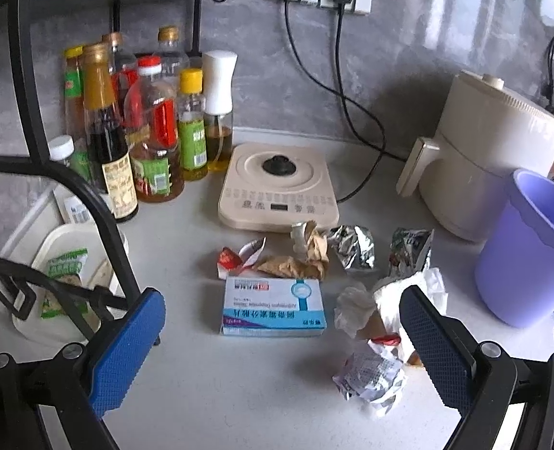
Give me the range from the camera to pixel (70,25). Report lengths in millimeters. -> 277 mm.
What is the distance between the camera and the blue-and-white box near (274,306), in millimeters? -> It's roughly 295 mm from the lens.
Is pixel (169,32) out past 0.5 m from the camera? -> no
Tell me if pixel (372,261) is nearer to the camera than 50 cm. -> yes
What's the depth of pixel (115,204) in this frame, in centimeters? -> It's 36.4 cm away.
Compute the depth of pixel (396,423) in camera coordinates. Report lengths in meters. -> About 0.222 m from the camera.
